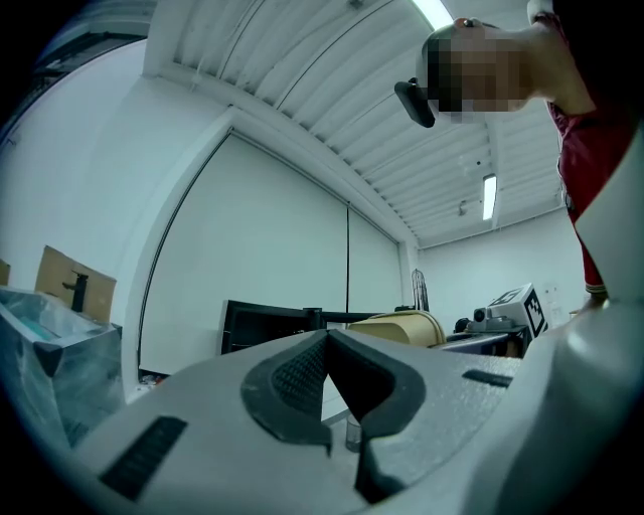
Depth reading at the spot at 323,224? Answer in a sentence.

Seen from the camera, the spot at 323,224 lies at a depth of 1.77 m.

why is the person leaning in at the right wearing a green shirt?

the shirt is actually dark red

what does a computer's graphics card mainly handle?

rendering images and video

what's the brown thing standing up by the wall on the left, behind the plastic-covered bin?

a cardboard box

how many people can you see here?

there's one person in view.

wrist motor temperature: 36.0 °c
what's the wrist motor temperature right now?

36.0 °c

